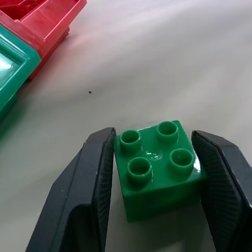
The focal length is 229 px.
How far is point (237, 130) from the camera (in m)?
0.12
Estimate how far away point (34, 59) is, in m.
0.15
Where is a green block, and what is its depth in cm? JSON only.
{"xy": [156, 169], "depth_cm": 8.7}
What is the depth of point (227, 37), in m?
0.20
